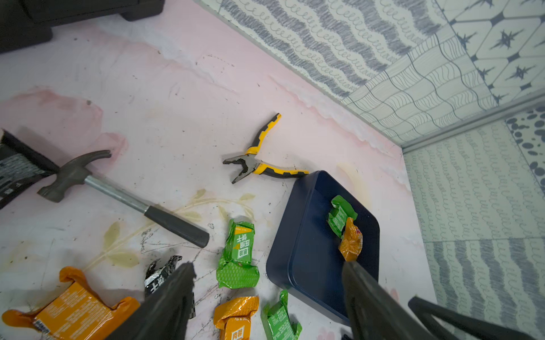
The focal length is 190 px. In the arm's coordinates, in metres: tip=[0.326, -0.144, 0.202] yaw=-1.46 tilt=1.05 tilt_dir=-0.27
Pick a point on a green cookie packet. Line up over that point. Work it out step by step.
Green cookie packet: pixel (237, 274)
Where the gripper would land: (187, 270)
Gap right in the picture ≈ 0.056 m
Gap up in the picture ≈ -0.004 m
Picture right, in the arm's axes = (cos(yaw), sin(yaw)) = (cos(-1.46), sin(-1.46)) = (0.111, -0.994)
Picture up, in the arm's axes = (-sin(yaw), cos(yaw)) = (0.994, 0.111)
Move = gap right × picture right + gap up × picture up = 0.056 × (0.111, -0.994) + (-0.004) × (0.994, 0.111) = (0.002, -0.056) m
Target = tip + move = (0.326, -0.144) + (0.002, -0.056) = (0.328, -0.200) m
Length of the move = √(0.002² + (-0.056)²) = 0.056 m
Lined up to begin with (within 0.02 m)? 0.056 ≥ 0.02, so no
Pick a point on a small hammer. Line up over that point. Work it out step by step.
Small hammer: pixel (72, 175)
Where the gripper would land: (187, 270)
Gap right in the picture ≈ -0.129 m
Gap up in the picture ≈ 0.081 m
Picture right, in the arm's axes = (cos(yaw), sin(yaw)) = (cos(-1.46), sin(-1.46)) = (0.111, -0.994)
Picture up, in the arm's axes = (-sin(yaw), cos(yaw)) = (0.994, 0.111)
Move = gap right × picture right + gap up × picture up = -0.129 × (0.111, -0.994) + 0.081 × (0.994, 0.111) = (0.066, 0.137) m
Target = tip + move = (0.326, -0.144) + (0.066, 0.137) = (0.392, -0.007) m
Length of the move = √(0.066² + 0.137²) = 0.152 m
Lined up to begin with (within 0.02 m)? 0.152 ≥ 0.02, so no
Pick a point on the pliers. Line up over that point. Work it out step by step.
Pliers: pixel (252, 165)
Where the gripper would land: (187, 270)
Gap right in the picture ≈ 0.072 m
Gap up in the picture ≈ 0.144 m
Picture right, in the arm's axes = (cos(yaw), sin(yaw)) = (cos(-1.46), sin(-1.46)) = (0.111, -0.994)
Picture up, in the arm's axes = (-sin(yaw), cos(yaw)) = (0.994, 0.111)
Move = gap right × picture right + gap up × picture up = 0.072 × (0.111, -0.994) + 0.144 × (0.994, 0.111) = (0.151, -0.056) m
Target = tip + move = (0.326, -0.144) + (0.151, -0.056) = (0.477, -0.200) m
Length of the move = √(0.151² + (-0.056)²) = 0.161 m
Lined up to begin with (within 0.02 m)? 0.161 ≥ 0.02, so no
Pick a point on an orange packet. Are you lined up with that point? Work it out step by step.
Orange packet: pixel (350, 246)
Where the gripper would land: (187, 270)
Gap right in the picture ≈ 0.292 m
Gap up in the picture ≈ 0.037 m
Picture right, in the arm's axes = (cos(yaw), sin(yaw)) = (cos(-1.46), sin(-1.46)) = (0.111, -0.994)
Picture up, in the arm's axes = (-sin(yaw), cos(yaw)) = (0.994, 0.111)
Move = gap right × picture right + gap up × picture up = 0.292 × (0.111, -0.994) + 0.037 × (0.994, 0.111) = (0.069, -0.286) m
Target = tip + move = (0.326, -0.144) + (0.069, -0.286) = (0.395, -0.430) m
Length of the move = √(0.069² + (-0.286)²) = 0.294 m
Lined up (within 0.02 m)? 0.294 ≥ 0.02, so no
